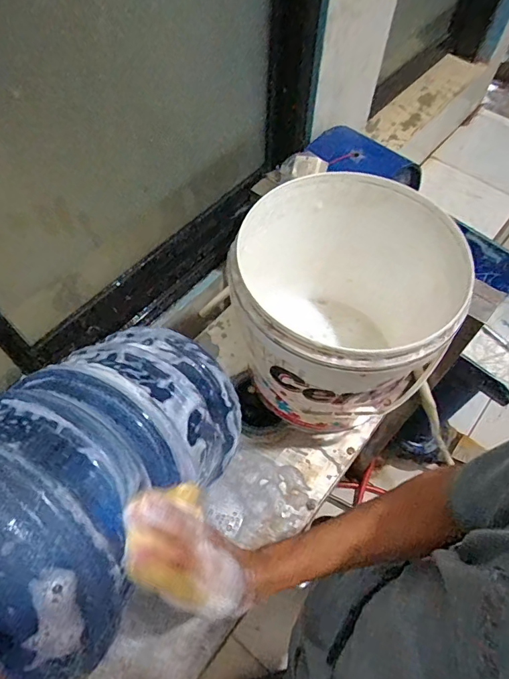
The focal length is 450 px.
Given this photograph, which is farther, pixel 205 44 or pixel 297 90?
pixel 297 90

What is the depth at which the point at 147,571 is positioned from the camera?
1.278ft

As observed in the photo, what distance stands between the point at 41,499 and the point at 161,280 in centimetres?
60.2

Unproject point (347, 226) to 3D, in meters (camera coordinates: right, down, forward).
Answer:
(0.153, -0.184, 0.732)

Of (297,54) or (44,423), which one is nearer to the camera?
(44,423)

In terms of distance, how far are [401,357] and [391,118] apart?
131.3 cm

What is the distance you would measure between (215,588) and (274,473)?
1.093 ft

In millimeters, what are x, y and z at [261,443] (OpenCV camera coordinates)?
(12, 179, 769)

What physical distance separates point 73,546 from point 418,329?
2.021 feet

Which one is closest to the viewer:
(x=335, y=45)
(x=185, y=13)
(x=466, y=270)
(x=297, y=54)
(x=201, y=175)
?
(x=466, y=270)

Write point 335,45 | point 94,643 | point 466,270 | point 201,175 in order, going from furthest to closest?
point 201,175 → point 335,45 → point 466,270 → point 94,643

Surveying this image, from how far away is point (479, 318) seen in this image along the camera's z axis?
0.67 metres

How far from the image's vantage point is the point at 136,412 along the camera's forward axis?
469 mm

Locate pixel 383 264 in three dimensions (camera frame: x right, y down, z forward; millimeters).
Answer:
(221, -129, 768)

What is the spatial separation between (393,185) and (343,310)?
28.8 centimetres

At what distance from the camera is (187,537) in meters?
0.42

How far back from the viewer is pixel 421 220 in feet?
2.13

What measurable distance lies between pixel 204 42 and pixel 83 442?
0.70m

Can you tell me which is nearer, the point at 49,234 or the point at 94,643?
the point at 94,643

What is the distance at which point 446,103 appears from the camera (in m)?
1.64

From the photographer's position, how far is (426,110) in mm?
1591

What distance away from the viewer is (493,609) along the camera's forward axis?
0.26 m

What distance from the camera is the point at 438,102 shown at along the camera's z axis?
1596 mm
